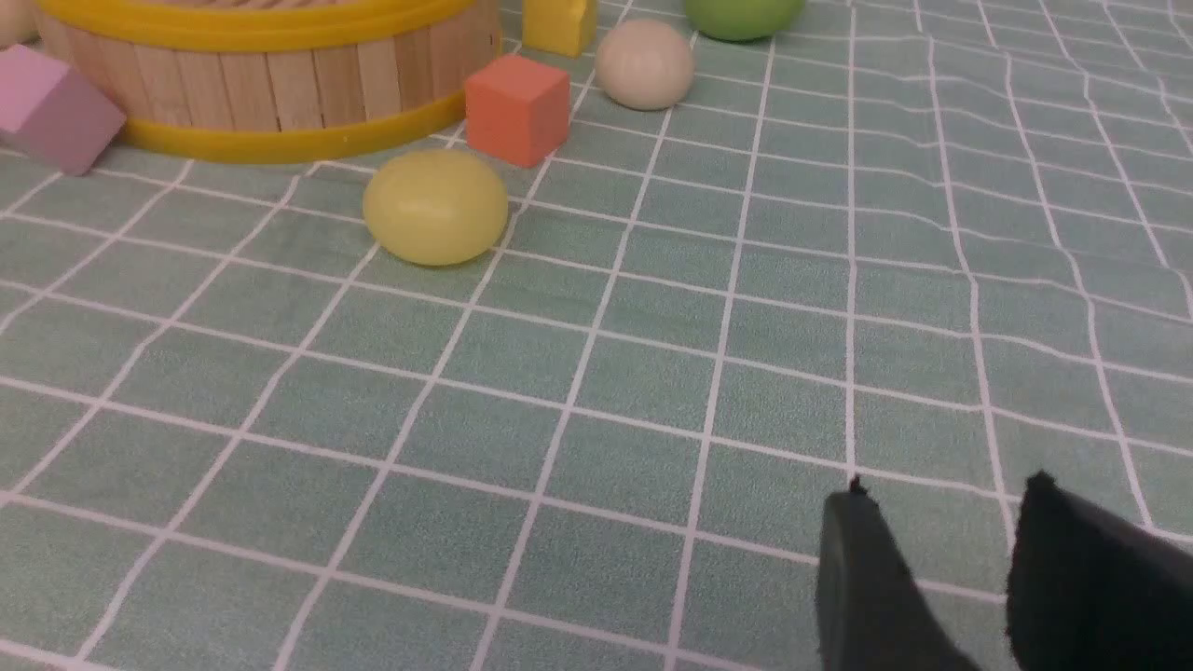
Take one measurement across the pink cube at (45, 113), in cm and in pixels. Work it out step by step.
Real span ~ 4.0 cm
Endpoints: (23, 150), (74, 68)
Apparent span = sqrt((74 - 23)**2 + (150 - 68)**2) = 97 px
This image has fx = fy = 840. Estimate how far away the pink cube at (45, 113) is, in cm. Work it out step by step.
Distance from the camera = focal length * real span / apparent span = 840 * 4.0 / 97 = 34.6 cm
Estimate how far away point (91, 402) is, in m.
0.29
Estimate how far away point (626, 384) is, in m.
0.31
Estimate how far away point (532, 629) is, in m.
0.24
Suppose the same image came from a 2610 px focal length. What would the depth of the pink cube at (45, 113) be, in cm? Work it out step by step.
Distance from the camera = focal length * real span / apparent span = 2610 * 4.0 / 97 = 107.6 cm
